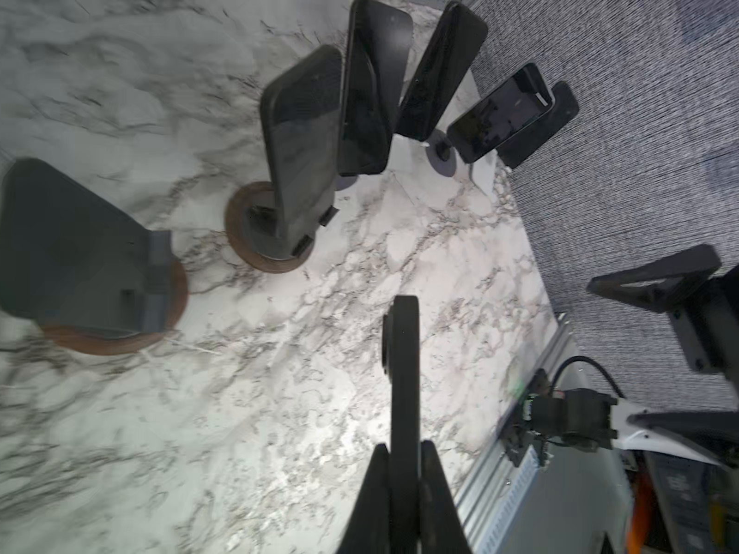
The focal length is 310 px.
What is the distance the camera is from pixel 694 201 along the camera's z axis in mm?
518

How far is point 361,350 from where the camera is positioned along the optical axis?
38.5cm

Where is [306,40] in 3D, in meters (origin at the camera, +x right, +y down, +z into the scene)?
(-0.079, -0.288, 0.419)

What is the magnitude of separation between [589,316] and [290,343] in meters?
0.737

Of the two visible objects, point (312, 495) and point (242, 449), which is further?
point (312, 495)

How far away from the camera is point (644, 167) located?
0.555 metres

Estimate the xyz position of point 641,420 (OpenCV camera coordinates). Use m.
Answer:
(0.171, 0.084, 0.177)

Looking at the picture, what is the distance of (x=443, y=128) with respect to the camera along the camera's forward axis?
56.4 cm

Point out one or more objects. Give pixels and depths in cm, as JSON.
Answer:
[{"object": "phone", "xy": [405, 379], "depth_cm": 8.0}]

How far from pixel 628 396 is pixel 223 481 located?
0.902 m

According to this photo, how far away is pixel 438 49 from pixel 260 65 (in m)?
0.205

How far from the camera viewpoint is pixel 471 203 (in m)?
0.580

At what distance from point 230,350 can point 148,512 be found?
0.124 meters

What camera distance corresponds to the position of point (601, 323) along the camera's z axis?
0.705m

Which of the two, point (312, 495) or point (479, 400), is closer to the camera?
point (312, 495)

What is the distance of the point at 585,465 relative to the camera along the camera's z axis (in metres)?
0.677

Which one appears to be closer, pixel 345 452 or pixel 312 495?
pixel 312 495

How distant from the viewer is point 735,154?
46.5 cm
